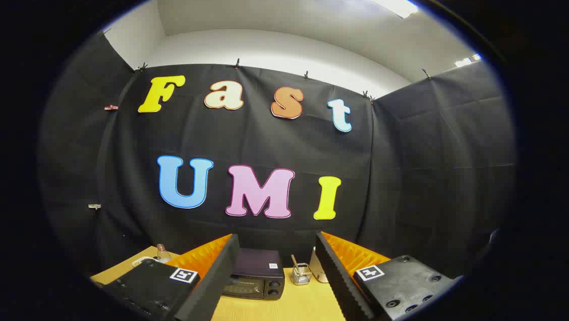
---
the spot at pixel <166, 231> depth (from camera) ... 24.9 inches
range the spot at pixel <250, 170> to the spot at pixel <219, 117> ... 14.2 inches
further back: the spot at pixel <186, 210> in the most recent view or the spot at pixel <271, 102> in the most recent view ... the spot at pixel <271, 102> in the most recent view
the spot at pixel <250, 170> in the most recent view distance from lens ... 30.6 inches
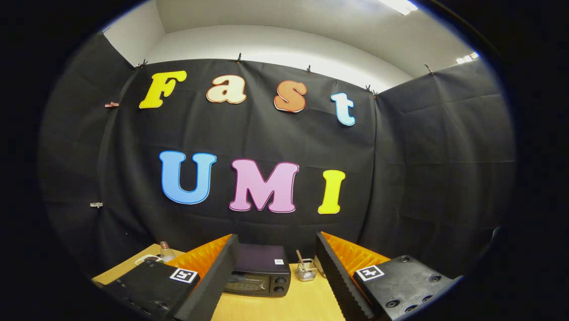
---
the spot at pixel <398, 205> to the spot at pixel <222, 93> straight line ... 49.7 inches
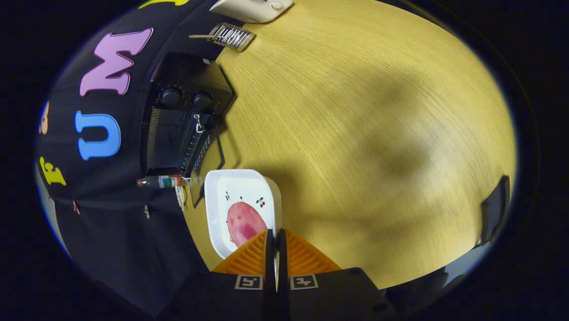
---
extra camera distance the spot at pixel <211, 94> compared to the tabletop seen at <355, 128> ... 3.9 inches
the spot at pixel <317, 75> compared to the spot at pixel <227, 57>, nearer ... the spot at pixel <317, 75>
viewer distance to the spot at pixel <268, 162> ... 10.7 inches
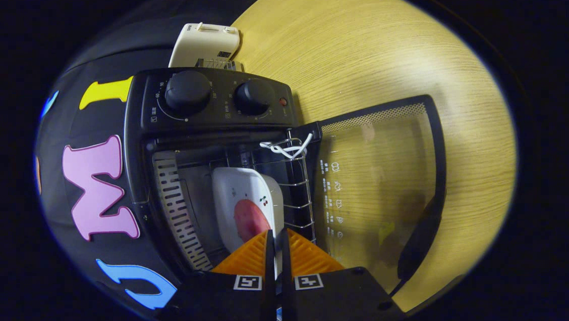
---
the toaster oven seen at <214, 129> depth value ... 4.7 inches
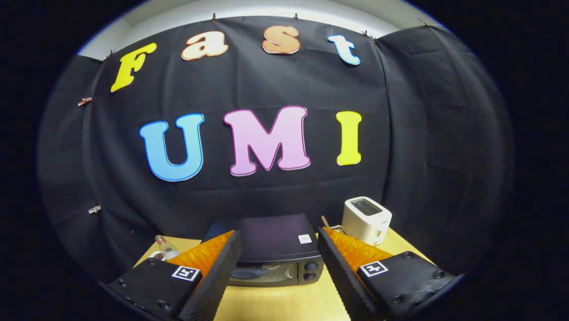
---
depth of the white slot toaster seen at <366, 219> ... 19.2 inches
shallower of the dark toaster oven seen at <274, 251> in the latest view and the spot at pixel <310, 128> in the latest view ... the dark toaster oven seen at <274, 251> in the latest view
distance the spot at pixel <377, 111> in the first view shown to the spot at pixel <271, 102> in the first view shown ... 31.4 inches
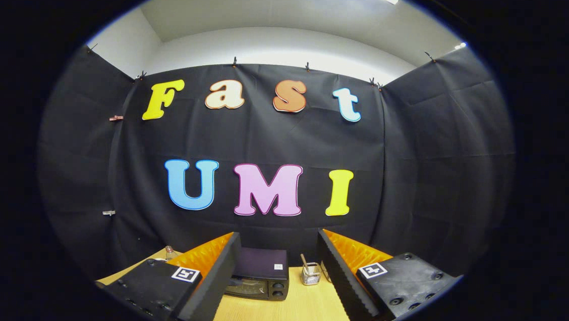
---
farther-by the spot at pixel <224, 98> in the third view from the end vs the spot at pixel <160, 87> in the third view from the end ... 1.5 inches
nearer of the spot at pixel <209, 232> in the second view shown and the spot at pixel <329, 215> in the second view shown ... the spot at pixel <209, 232> in the second view shown
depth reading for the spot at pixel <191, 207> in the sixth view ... 28.4 inches
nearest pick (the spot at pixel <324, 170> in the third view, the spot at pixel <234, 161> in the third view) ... the spot at pixel <324, 170> in the third view
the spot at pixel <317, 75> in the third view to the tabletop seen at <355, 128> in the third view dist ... 4.4 inches
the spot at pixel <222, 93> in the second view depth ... 30.0 inches
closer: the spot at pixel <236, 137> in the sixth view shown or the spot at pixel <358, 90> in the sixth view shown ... the spot at pixel <236, 137> in the sixth view shown
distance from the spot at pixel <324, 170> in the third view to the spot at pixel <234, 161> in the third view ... 7.8 inches
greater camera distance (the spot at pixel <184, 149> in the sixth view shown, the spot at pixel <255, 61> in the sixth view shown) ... the spot at pixel <255, 61> in the sixth view shown
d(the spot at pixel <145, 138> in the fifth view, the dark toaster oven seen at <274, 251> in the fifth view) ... 28.9 inches
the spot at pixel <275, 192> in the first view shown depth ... 31.2 inches
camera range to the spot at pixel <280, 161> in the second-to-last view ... 26.8 inches
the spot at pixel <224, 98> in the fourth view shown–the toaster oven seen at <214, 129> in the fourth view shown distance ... 1.3 inches
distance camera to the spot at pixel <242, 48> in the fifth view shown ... 21.5 inches
